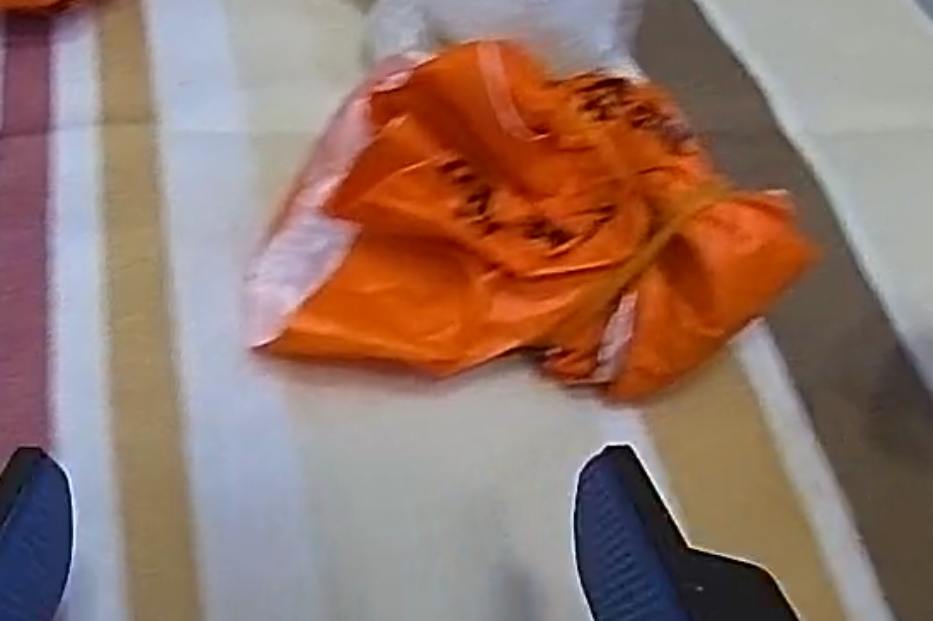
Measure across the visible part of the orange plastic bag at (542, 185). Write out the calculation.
Actual span ≈ 4.4 cm
Opposite edges: (521, 348), (556, 78)
Span in pixels = √((556 - 521)² + (348 - 78)²) = 272 px
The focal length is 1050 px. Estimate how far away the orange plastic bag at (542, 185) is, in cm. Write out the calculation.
Depth = focal length · actual span / span in pixels = 1050 · 4.4 / 272 = 17.0 cm
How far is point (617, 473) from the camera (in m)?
0.110
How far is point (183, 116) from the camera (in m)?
0.211
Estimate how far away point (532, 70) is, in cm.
16.8
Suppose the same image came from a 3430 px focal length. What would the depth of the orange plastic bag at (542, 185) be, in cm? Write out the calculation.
Depth = focal length · actual span / span in pixels = 3430 · 4.4 / 272 = 55.5 cm
